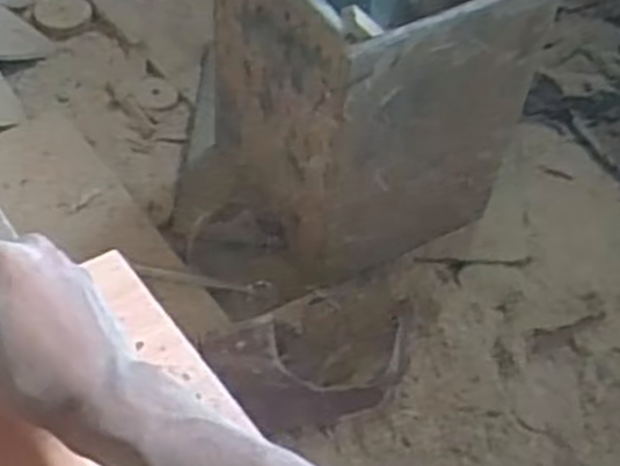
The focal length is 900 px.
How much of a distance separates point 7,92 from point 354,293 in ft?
1.483

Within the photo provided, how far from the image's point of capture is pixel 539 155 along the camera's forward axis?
1.116 m

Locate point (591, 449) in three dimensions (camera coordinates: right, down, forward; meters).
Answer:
(0.252, 0.196, 0.843)

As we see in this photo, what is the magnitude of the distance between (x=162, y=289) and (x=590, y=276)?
445mm

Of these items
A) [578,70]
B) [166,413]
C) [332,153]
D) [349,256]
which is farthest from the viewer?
[578,70]

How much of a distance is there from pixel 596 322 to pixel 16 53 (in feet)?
2.343

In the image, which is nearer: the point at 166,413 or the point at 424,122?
the point at 166,413

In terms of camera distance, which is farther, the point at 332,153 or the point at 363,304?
the point at 363,304

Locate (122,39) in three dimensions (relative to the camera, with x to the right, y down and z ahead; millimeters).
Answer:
(-241, -246, 1137)

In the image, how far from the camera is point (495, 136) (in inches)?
34.27

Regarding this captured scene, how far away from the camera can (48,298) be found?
0.407 metres

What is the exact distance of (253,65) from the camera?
2.748 feet

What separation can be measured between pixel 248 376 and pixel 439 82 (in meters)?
0.292

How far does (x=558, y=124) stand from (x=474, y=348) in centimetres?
38.8

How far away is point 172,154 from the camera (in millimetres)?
1014

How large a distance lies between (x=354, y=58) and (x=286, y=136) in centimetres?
17.0

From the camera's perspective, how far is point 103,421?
15.15 inches

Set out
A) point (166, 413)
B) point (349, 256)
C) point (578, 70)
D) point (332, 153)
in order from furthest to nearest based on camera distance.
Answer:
point (578, 70), point (349, 256), point (332, 153), point (166, 413)

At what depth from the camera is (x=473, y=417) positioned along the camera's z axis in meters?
0.846

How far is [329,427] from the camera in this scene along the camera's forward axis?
788 millimetres

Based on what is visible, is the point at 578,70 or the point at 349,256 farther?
the point at 578,70

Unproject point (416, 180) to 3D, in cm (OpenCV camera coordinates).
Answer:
(9.6, -4.8, 84.4)

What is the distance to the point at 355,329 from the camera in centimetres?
88.0
